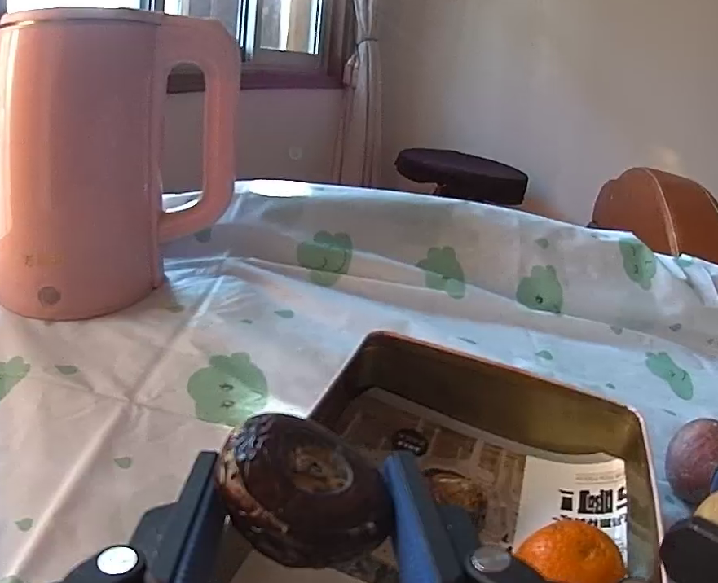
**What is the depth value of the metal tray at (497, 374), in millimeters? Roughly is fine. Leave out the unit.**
238

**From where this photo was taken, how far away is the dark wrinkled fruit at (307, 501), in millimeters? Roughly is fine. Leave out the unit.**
93

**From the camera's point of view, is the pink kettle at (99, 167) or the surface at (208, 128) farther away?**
surface at (208, 128)

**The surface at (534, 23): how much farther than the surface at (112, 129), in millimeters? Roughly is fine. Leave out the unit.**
1842

